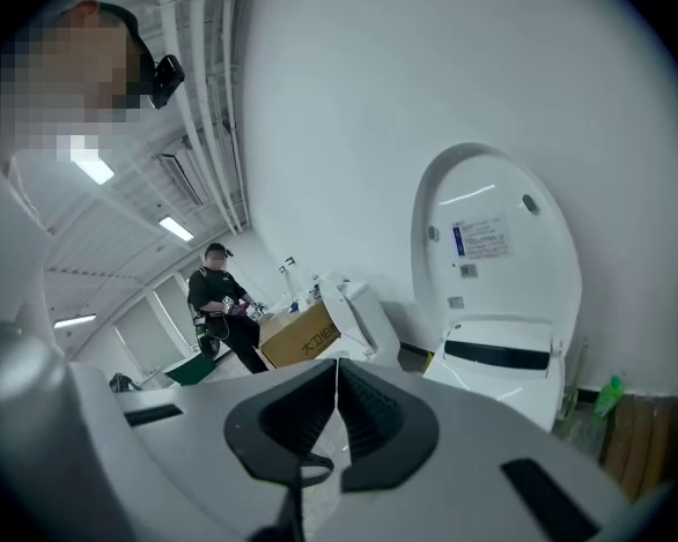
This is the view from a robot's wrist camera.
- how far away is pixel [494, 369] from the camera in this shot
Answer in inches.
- 12.9 in
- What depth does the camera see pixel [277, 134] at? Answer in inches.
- 39.2 in
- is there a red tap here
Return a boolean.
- false
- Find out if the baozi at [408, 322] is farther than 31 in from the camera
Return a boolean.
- no baozi in view
